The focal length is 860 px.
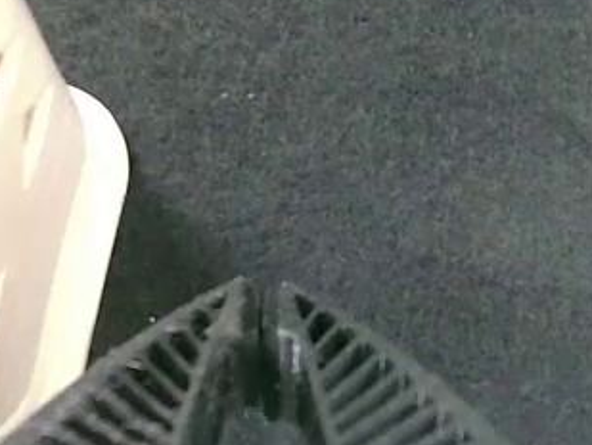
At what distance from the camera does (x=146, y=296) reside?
161mm

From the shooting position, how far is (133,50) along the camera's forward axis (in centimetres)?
17.3

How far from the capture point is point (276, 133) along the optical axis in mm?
170

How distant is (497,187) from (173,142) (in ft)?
0.21

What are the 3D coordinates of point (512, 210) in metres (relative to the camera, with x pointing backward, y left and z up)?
(-0.167, -0.042, 0.002)

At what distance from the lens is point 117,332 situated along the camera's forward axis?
0.16 m

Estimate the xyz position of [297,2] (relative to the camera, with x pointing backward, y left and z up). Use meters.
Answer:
(-0.176, 0.000, 0.045)

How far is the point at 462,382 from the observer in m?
0.16

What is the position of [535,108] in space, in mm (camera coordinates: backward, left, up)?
(-173, -49, 23)

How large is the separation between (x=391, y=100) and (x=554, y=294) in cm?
4.9

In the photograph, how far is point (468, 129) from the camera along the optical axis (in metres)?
0.17

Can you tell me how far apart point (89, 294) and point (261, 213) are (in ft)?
0.11

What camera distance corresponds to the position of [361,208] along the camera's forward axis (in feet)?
0.55

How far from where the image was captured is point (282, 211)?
0.544 ft

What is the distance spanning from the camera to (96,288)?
0.16 metres

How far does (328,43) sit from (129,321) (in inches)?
2.65

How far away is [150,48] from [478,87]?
0.07m

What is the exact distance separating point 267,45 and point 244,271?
47 mm
